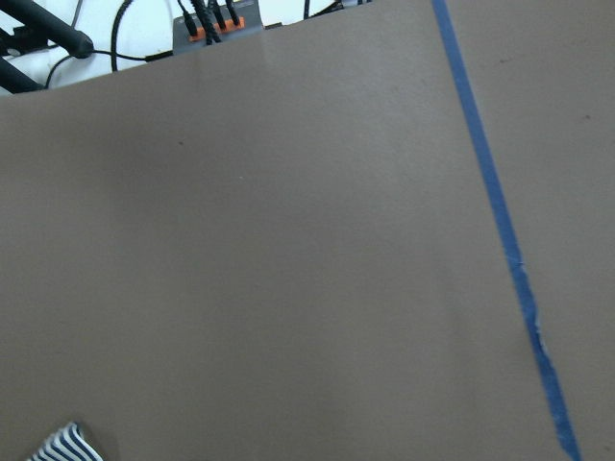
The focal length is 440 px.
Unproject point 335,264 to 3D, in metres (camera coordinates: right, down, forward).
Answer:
(0.019, 0.025, 0.308)

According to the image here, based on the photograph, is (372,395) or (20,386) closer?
(372,395)

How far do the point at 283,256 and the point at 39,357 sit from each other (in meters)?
0.19

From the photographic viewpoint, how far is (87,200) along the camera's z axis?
0.35 m

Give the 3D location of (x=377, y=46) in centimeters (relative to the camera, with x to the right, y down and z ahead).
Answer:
(5.3, -14.3, 34.7)

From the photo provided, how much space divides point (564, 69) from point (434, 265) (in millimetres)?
175

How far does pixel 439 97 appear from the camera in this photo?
329 millimetres

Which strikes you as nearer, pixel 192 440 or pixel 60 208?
pixel 192 440

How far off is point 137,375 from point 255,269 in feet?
0.36

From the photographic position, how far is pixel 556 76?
32.1 cm

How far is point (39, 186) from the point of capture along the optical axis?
0.35m

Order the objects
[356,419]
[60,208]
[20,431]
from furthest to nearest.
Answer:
[60,208]
[20,431]
[356,419]

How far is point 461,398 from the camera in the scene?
0.912 ft

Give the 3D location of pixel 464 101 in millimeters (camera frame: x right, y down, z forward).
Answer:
(114, -94, 325)

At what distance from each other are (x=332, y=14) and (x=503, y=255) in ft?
0.75

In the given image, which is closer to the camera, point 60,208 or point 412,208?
point 412,208

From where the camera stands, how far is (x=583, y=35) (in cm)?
32.8

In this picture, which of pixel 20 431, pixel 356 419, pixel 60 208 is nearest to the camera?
pixel 356 419

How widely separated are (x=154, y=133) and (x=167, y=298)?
0.429 ft

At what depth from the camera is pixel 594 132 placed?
30.7cm

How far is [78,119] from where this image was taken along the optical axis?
0.36 meters

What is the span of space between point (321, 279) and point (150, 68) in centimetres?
22.7

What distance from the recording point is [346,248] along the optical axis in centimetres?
31.1
